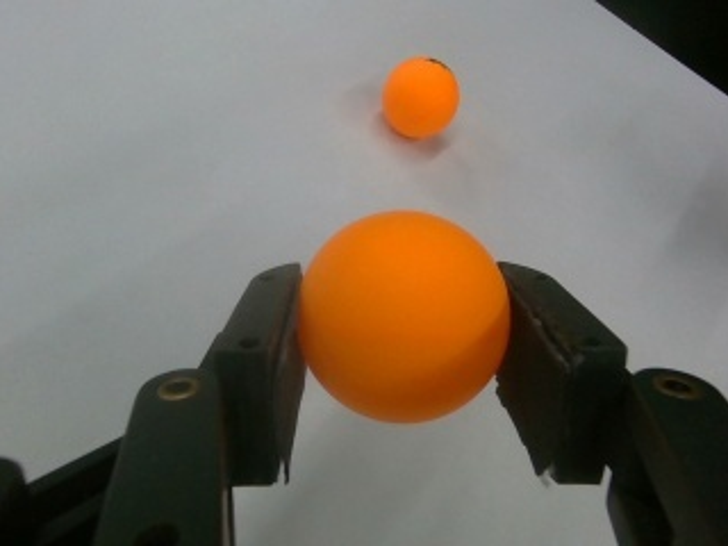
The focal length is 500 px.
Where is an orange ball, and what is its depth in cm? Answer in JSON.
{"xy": [422, 94], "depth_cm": 24.1}
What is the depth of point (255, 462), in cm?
7.4
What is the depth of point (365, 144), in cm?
25.8
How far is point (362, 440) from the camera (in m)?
0.18
